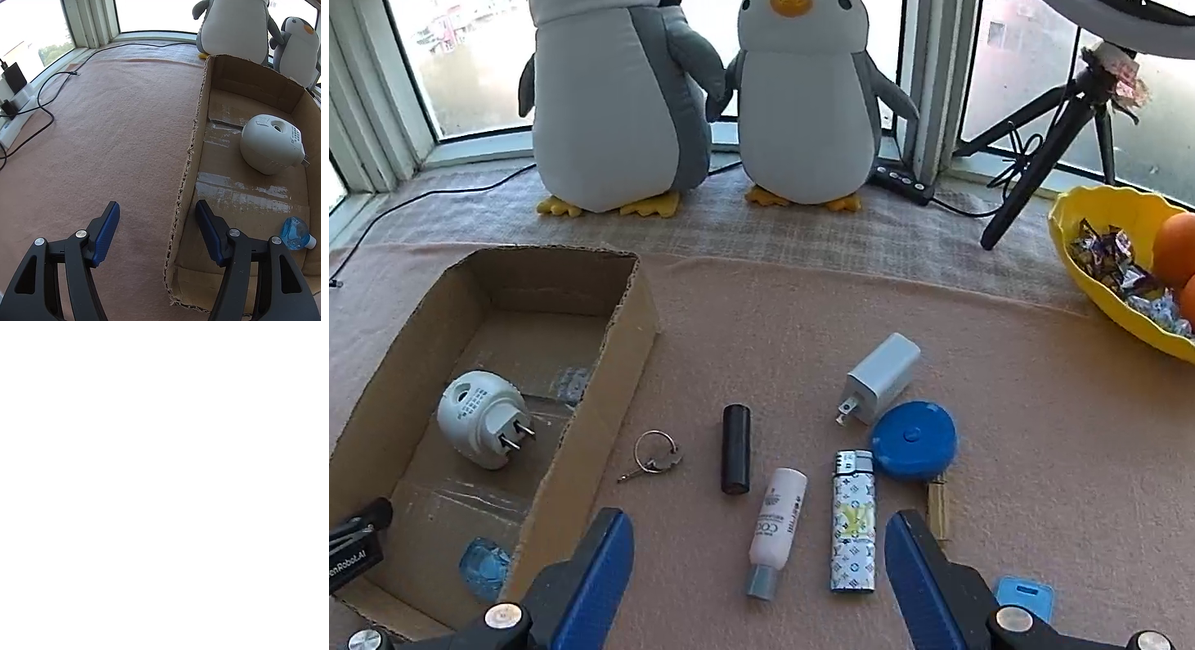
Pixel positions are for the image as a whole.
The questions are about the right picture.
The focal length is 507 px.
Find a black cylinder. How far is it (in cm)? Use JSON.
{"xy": [736, 447], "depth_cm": 28.5}
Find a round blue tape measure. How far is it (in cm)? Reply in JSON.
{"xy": [915, 439], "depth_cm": 27.4}
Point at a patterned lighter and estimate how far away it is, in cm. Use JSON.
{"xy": [855, 527], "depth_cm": 25.8}
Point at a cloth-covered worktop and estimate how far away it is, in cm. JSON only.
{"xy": [1083, 515], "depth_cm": 25.8}
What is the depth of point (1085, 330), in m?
0.34
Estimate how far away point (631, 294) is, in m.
0.29
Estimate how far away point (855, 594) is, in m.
0.25
